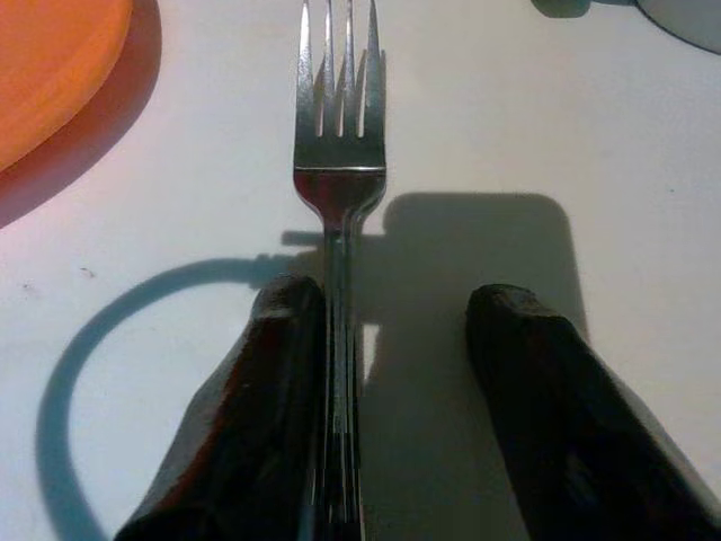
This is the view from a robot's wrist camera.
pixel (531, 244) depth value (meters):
0.119
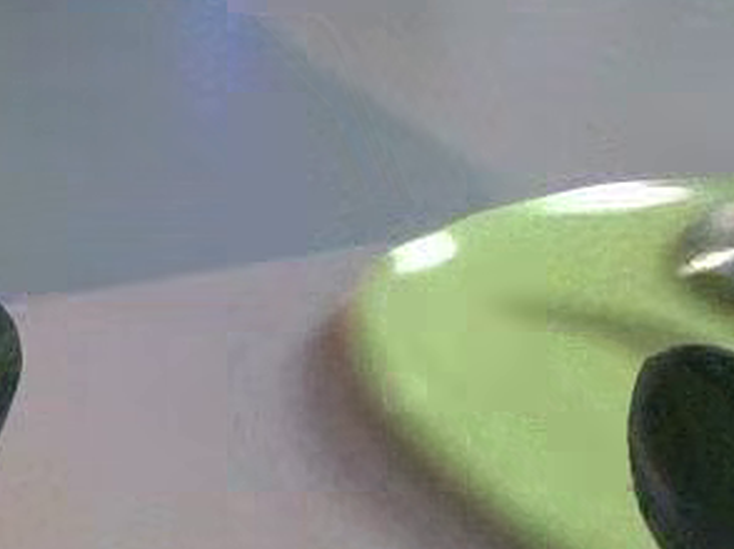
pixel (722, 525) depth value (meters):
0.090
